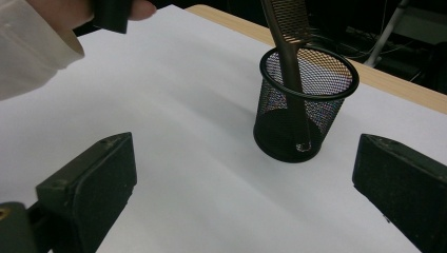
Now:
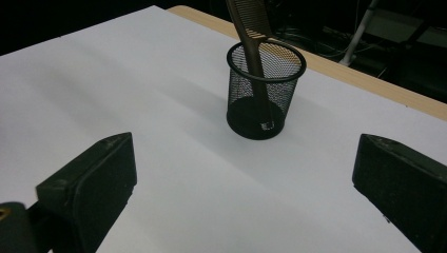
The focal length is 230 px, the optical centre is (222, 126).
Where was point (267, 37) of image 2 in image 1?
[306, 42]
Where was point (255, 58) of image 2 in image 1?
[292, 67]
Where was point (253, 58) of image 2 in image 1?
[290, 66]
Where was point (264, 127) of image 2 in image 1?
[298, 148]
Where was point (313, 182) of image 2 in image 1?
[359, 219]
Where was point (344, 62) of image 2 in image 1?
[368, 64]
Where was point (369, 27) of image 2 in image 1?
[398, 27]
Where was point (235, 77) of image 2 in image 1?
[267, 88]
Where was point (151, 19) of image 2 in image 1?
[168, 19]
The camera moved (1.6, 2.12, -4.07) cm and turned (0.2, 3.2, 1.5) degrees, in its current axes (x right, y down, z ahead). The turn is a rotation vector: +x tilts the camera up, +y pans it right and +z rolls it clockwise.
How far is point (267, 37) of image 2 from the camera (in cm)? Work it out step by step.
Match in image 1: (306, 42)
Lens distortion: small
Corrected for the turn = (306, 42) rotated by (-0.2, -3.2, -1.5) degrees = (289, 42)
Parallax in x = 289 - 267 = 22 px
Pixels from centre = 289 - 222 = 67 px
Depth = (focal length * move right - pixels from centre * move ahead) / parallax = (230 * 1.6 - 67 * (-4.07)) / 22 = (368 - (-272.69)) / 22 = 640.69 / 22 = 29.1 cm
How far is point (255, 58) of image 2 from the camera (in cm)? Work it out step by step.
Match in image 1: (292, 67)
Lens distortion: small
Corrected for the turn = (292, 67) rotated by (-0.2, -3.2, -1.5) degrees = (277, 67)
Parallax in x = 277 - 255 = 22 px
Pixels from centre = 277 - 222 = 55 px
Depth = (focal length * move right - pixels from centre * move ahead) / parallax = (230 * 1.6 - 55 * (-4.07)) / 22 = (368 - (-223.85)) / 22 = 591.85 / 22 = 26.9 cm
